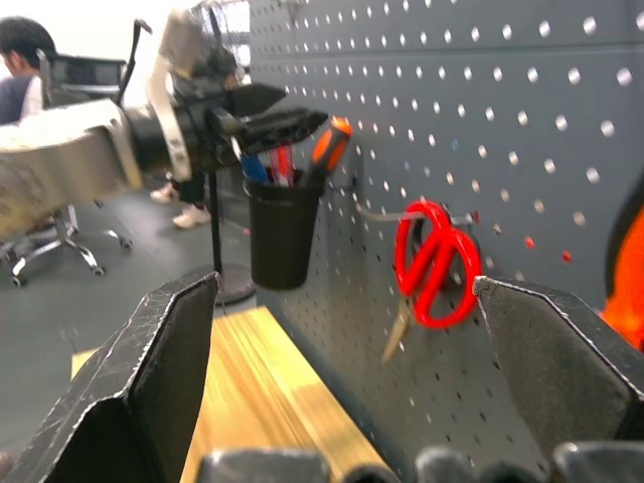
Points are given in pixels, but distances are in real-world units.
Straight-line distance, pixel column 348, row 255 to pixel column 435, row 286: 16 centimetres.
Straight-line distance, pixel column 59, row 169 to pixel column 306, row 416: 36 centimetres.
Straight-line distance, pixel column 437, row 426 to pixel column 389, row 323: 10 centimetres.
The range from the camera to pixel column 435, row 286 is 28 centimetres.
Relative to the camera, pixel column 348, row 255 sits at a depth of 43 centimetres.
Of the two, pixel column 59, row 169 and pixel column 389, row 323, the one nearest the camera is pixel column 59, row 169.
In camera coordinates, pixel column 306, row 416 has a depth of 46 centimetres.
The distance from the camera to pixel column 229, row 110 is 35 centimetres.
